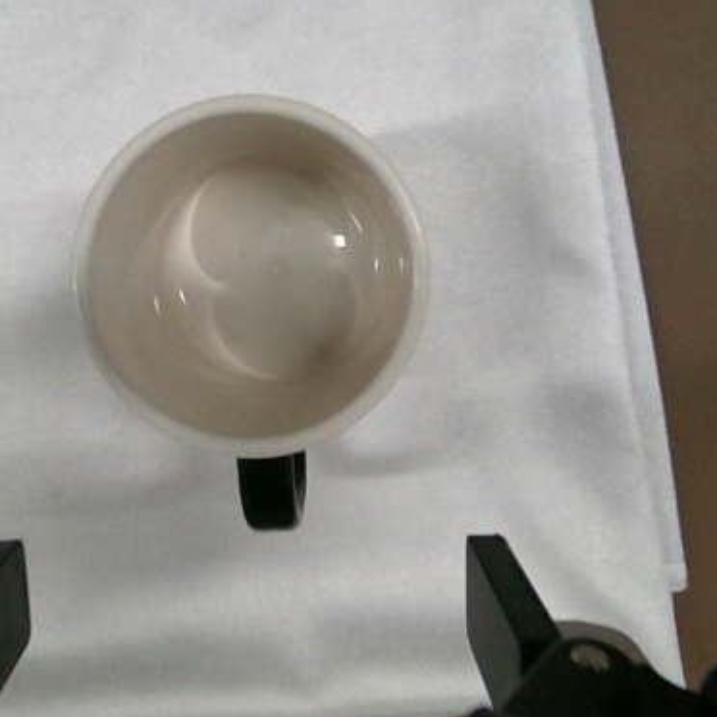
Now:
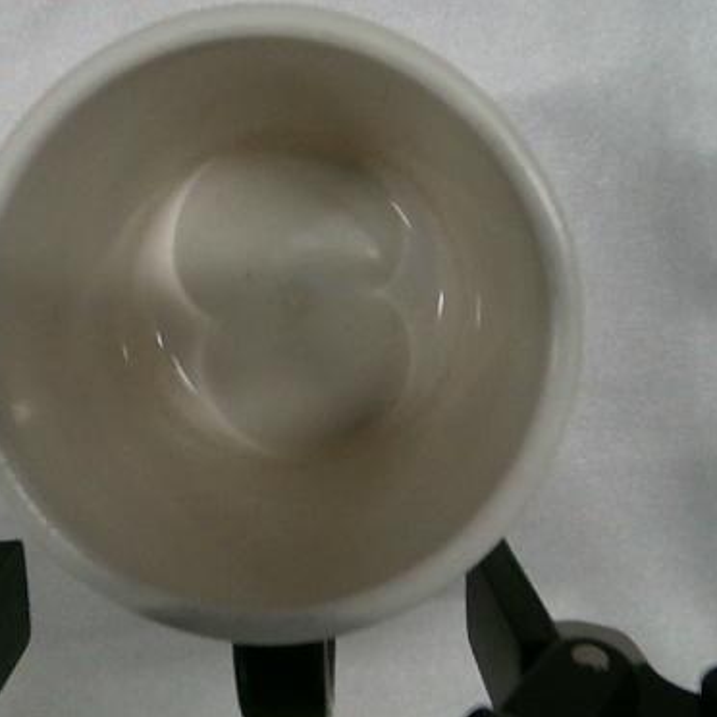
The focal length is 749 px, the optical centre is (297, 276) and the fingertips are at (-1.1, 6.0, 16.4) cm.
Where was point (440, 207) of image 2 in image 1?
[372, 203]
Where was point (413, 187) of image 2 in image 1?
[354, 190]
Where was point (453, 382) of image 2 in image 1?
[382, 322]
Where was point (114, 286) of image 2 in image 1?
[152, 264]
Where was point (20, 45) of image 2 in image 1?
[79, 94]
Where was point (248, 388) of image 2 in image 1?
[245, 331]
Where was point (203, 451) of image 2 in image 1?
[216, 376]
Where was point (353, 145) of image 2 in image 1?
[312, 162]
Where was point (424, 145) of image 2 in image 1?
[355, 164]
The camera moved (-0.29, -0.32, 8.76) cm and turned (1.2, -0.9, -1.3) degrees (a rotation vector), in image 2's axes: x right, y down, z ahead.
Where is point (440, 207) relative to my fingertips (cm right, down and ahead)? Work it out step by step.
Match in image 1: (372, 203)
Lens distortion: small
With the camera's turn undone = (372, 203) rotated by (-1.2, 0.9, 1.3) degrees = (385, 221)
Parallax in x = 385 - 440 = -55 px
Pixels from centre = 385 - 297 = 88 px
Depth = (focal length × move right - pixels from centre × move ahead) / parallax = (749 × (-0.29) - 88 × 8.76) / (-55) = (-217.21 - 770.88) / (-55) = -988.09 / (-55) = 18.0 cm
Right of the camera = (x - centre x) × depth / focal length = (440 - 297) × 18.0 / 749 = 3.4 cm
Down from the camera = (y - centre y) × depth / focal length = (207 - 276) × 18.0 / 749 = -1.7 cm
From the fingertips = (right, down, depth) - fingertips = (3.4, -1.7, 18.0) - (-1.1, 6.0, 16.4) = (4.5, -7.7, 1.6) cm
Would closing now pinch that exact spot? no
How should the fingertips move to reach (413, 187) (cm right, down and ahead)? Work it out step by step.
Match in image 1: (354, 190)
Lens distortion: small
With the camera's turn undone = (354, 190) rotated by (-1.2, 0.9, 1.3) degrees = (367, 207)
Parallax in x = 367 - 413 = -46 px
Pixels from centre = 367 - 297 = 70 px
Depth = (focal length × move right - pixels from centre × move ahead) / parallax = (749 × (-0.29) - 70 × 8.76) / (-46) = (-217.21 - 613.2) / (-46) = -830.41 / (-46) = 18.1 cm
Right of the camera = (x - centre x) × depth / focal length = (413 - 297) × 18.1 / 749 = 2.8 cm
Down from the camera = (y - centre y) × depth / focal length = (187 - 276) × 18.1 / 749 = -2.2 cm
From the fingertips = (right, down, depth) - fingertips = (2.8, -2.2, 18.1) - (-1.1, 6.0, 16.4) = (3.9, -8.2, 1.7) cm
Would closing now pinch that exact spot? no
